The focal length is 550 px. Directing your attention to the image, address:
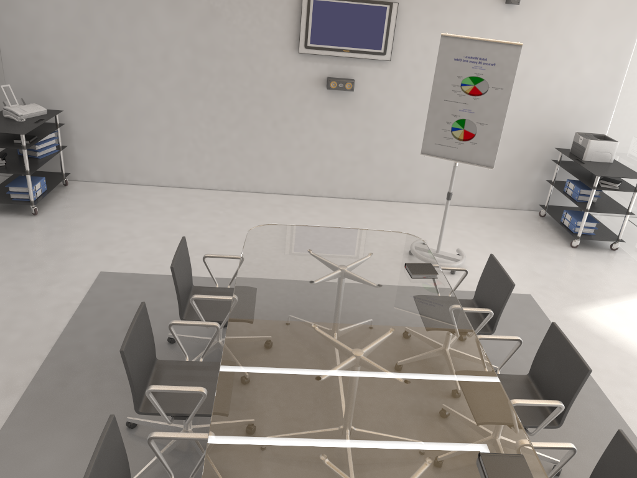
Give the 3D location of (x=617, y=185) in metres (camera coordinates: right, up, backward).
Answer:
(3.08, 0.56, -5.69)

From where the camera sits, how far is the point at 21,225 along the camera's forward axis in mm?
5354

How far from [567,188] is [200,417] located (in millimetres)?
4878

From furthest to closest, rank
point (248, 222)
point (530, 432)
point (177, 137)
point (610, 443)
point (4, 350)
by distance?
point (177, 137), point (248, 222), point (4, 350), point (530, 432), point (610, 443)

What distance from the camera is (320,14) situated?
228 inches

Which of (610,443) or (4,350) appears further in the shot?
(4,350)

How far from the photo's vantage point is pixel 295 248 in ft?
12.5

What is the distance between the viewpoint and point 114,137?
6.32 meters

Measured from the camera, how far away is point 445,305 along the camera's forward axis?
10.8 ft

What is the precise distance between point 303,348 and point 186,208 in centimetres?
366

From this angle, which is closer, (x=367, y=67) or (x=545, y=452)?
(x=545, y=452)

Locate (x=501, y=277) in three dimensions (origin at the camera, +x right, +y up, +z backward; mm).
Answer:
(1203, -255, -3621)

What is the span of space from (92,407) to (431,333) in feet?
6.69

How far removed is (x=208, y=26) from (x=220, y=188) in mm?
1832

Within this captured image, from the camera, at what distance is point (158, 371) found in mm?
2991

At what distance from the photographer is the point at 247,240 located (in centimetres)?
386

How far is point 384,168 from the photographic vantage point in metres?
6.63

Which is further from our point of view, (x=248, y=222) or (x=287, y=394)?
(x=248, y=222)

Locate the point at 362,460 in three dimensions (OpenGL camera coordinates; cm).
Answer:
(17, -88, -219)

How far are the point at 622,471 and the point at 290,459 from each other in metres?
1.39

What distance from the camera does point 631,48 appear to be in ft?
20.2

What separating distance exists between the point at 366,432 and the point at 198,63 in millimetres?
4820

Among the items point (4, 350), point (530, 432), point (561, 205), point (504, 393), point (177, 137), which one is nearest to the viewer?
point (504, 393)
